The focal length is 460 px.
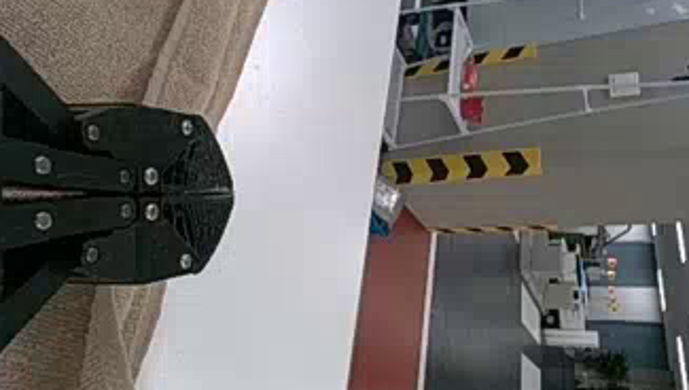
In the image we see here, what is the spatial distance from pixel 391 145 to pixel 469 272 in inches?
78.65

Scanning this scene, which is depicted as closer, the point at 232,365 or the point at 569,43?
the point at 232,365

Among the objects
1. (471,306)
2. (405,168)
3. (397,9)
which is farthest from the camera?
(471,306)

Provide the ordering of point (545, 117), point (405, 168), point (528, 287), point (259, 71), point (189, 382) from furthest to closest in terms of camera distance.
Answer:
point (528, 287) > point (405, 168) > point (545, 117) > point (259, 71) > point (189, 382)

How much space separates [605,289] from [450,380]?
40.000ft

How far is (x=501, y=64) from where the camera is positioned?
7.579ft

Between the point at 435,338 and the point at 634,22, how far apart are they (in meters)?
2.22

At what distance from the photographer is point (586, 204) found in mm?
2254

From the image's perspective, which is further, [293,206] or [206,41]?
[293,206]

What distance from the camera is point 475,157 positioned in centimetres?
214.3

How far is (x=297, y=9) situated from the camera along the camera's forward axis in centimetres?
38.3

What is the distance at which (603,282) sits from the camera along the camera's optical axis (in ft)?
42.77

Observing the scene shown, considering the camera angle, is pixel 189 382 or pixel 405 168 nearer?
pixel 189 382

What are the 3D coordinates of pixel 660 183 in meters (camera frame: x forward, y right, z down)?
(1.956, 1.433, -0.052)

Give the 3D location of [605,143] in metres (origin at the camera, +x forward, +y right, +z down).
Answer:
(1.861, 1.111, -0.222)

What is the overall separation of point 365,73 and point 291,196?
0.19m

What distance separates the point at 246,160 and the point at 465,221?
251.5cm

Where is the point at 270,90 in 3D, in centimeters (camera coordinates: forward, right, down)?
(34.5, -5.4, -7.7)

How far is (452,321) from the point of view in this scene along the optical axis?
135.24 inches

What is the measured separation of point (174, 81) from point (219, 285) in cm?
12.1

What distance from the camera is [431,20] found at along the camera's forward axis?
2704mm

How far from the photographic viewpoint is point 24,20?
203mm

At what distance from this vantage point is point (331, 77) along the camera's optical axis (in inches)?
16.70
